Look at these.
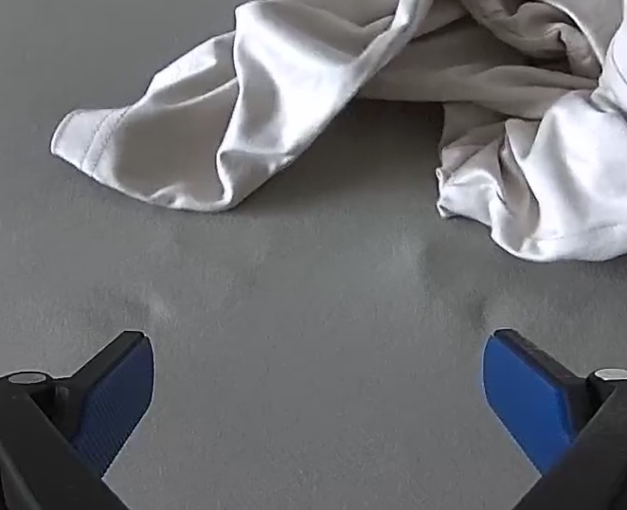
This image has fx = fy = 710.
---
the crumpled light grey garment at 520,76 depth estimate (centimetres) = 29.2
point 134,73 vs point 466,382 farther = point 134,73
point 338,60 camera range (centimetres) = 25.4
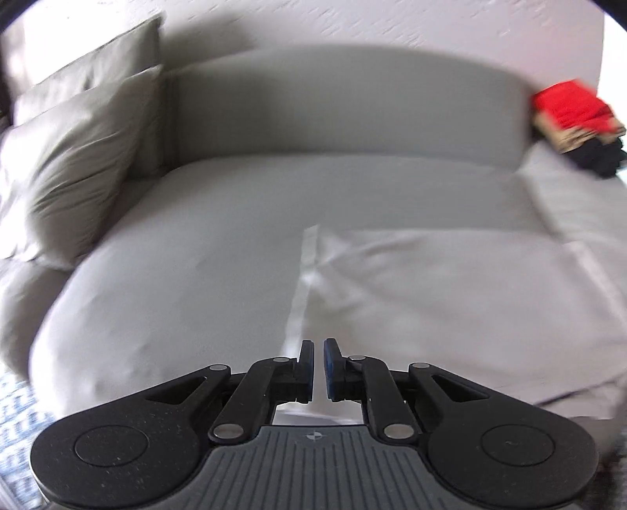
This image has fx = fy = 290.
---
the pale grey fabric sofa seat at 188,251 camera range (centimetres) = 36.2
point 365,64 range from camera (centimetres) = 49.0
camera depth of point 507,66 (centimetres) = 47.7
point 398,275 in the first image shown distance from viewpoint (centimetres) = 26.1
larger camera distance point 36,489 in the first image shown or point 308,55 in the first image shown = point 308,55 in the first image shown
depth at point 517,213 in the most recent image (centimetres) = 39.5
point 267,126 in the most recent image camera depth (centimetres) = 58.0
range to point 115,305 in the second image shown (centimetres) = 29.4
